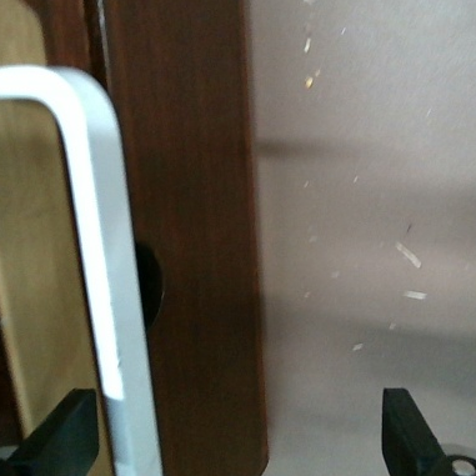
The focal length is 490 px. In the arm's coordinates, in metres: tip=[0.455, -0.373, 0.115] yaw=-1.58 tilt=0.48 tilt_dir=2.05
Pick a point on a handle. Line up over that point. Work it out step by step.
Handle: at (99, 266)
Spot straight below the gripper: (343, 272)
Gap right in the picture ≈ -0.025 m
Gap up in the picture ≈ 0.060 m
Picture right, in the arm's axes = (cos(yaw), sin(yaw)) = (cos(-1.58), sin(-1.58)) = (-0.009, -1.000)
Picture up, in the arm's axes = (-sin(yaw), cos(yaw)) = (1.000, -0.009)
Move = gap right * picture right + gap up * picture up = -0.025 * (-0.009, -1.000) + 0.060 * (1.000, -0.009) = (0.060, 0.024) m
Goal = tip + move = (0.455, -0.373) + (0.060, 0.024) = (0.515, -0.349) m
Length of the move = sqrt(0.060^2 + 0.024^2) = 0.065 m
Lined up to begin with (within 0.02 m)? 0.065 >= 0.02, so no
